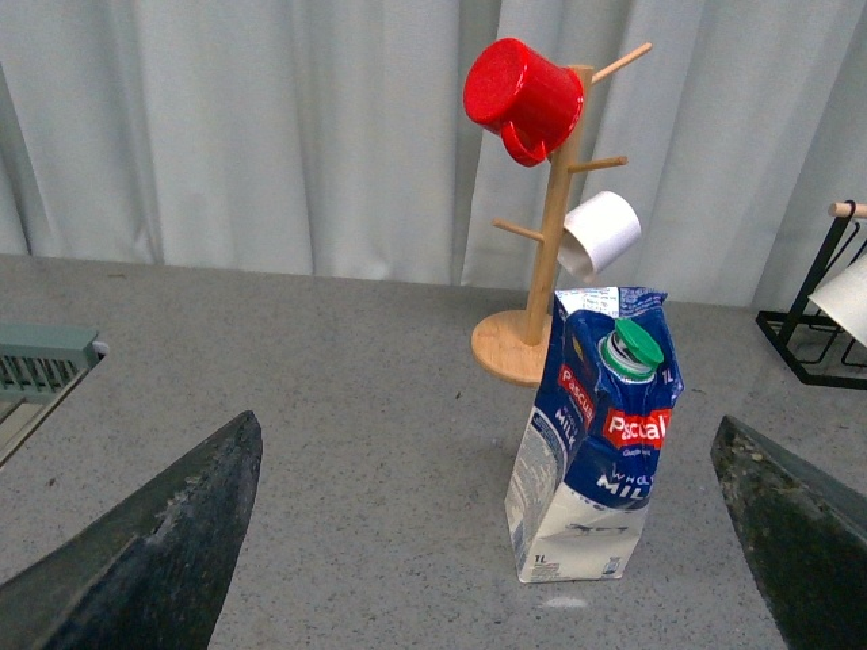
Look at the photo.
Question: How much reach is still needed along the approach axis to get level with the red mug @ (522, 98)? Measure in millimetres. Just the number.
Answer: 346

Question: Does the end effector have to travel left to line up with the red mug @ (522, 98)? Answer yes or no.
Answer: No.

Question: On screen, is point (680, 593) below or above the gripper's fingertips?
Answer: Below.

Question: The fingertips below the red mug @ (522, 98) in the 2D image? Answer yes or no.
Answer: Yes.

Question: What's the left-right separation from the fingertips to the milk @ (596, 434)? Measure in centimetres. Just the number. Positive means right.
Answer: 7.6

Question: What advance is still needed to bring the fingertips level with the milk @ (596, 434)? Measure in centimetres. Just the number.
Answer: 14.0

